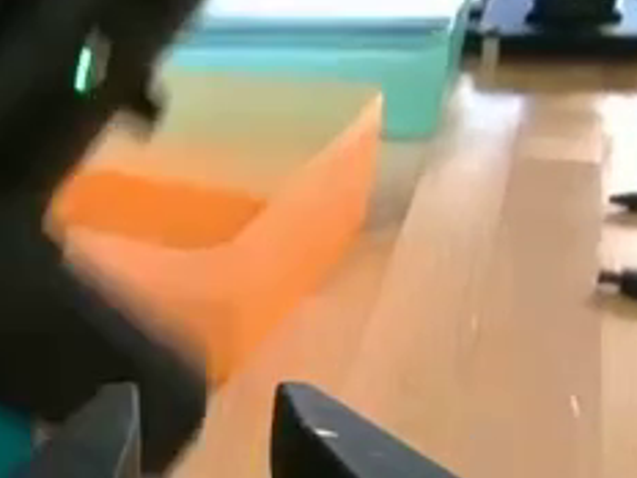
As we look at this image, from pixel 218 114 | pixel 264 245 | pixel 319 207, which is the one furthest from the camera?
pixel 218 114

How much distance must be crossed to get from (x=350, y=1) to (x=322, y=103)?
0.836 feet

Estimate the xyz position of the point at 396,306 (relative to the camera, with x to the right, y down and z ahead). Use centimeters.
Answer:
(3.4, 3.1, 42.6)

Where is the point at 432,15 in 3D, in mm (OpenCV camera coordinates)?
(77, -161, 682)

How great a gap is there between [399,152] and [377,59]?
0.059 metres

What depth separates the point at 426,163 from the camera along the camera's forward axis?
56.1cm

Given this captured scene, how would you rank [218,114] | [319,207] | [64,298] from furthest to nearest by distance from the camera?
[218,114]
[319,207]
[64,298]

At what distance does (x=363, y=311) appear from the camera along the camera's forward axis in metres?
0.421

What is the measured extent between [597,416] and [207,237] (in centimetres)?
21.7

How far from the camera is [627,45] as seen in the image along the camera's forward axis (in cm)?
70.4

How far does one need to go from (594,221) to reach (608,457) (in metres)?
0.180

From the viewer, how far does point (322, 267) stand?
17.64 inches

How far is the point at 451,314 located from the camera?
0.419 meters

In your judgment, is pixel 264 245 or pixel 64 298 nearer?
pixel 64 298

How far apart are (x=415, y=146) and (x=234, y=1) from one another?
24.7cm

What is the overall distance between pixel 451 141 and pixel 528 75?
0.133m

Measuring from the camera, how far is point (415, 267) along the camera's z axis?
45.6cm

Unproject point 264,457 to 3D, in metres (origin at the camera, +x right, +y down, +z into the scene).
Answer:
(-0.021, 0.082, 0.334)

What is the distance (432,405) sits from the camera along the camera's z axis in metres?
0.364

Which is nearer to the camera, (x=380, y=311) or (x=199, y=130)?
(x=380, y=311)

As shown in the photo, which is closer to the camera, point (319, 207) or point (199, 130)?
point (319, 207)

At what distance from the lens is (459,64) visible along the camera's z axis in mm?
721

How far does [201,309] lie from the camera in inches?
13.67
